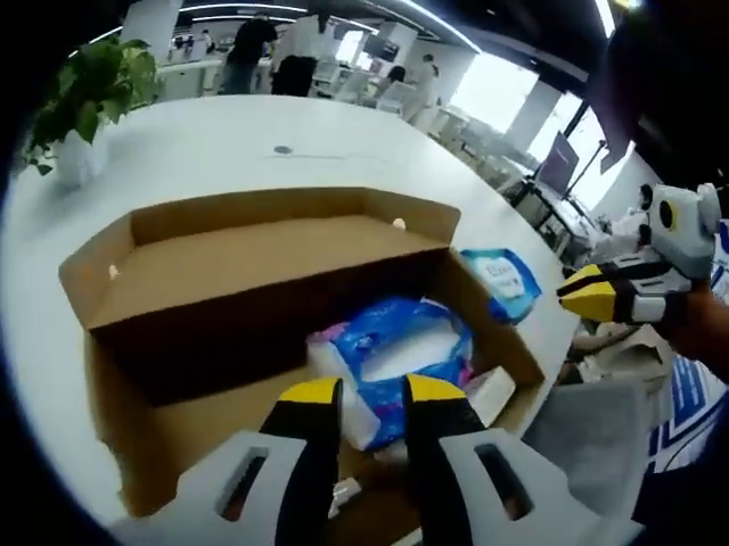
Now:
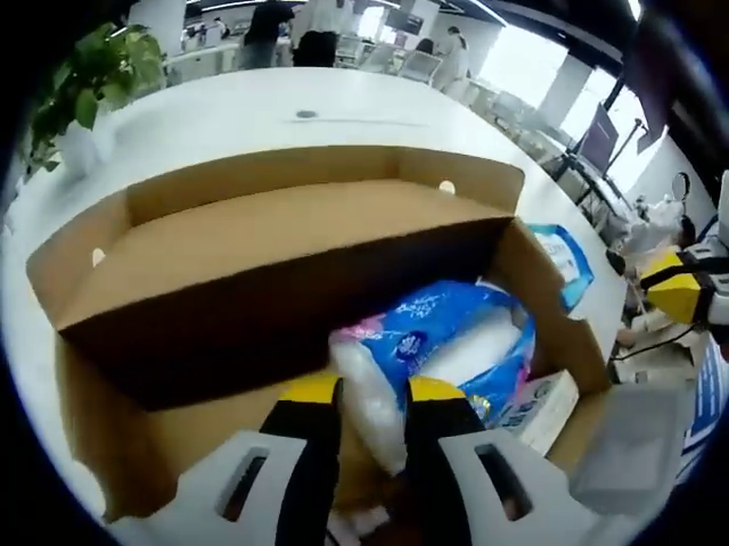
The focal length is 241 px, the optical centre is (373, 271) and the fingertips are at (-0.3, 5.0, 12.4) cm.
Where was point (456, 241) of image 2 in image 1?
[404, 267]
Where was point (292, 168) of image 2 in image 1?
[272, 205]
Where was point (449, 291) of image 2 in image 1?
[398, 306]
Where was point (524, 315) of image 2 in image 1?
[461, 325]
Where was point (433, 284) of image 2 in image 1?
[386, 300]
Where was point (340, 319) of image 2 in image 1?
[313, 325]
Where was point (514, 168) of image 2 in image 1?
[452, 208]
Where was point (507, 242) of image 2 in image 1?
[445, 268]
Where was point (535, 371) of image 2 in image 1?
[477, 369]
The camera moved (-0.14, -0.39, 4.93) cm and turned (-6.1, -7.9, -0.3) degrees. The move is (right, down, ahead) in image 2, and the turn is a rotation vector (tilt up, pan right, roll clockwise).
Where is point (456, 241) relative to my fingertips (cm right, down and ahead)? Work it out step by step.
Same point in image 1: (404, 267)
Lens distortion: too large to triangulate
Depth by eye ≈ 13.6 cm
Right of the camera ≈ 4.9 cm
Down from the camera ≈ -1.8 cm
Offset = (right, down, depth) - fingertips = (4.9, -1.8, 13.6) - (-0.3, 5.0, 12.4) = (5.2, -6.8, 1.2) cm
Between the fingers? no
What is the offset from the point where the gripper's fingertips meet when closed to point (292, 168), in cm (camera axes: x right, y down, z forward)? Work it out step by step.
Same point in image 1: (272, 205)
Lens distortion: too large to triangulate
Depth by eye ≈ 20.4 cm
Right of the camera ≈ -7.7 cm
Down from the camera ≈ -9.7 cm
Offset = (right, down, depth) - fingertips = (-7.7, -9.7, 20.4) - (-0.3, 5.0, 12.4) = (-7.4, -14.7, 8.0) cm
Between the fingers? no
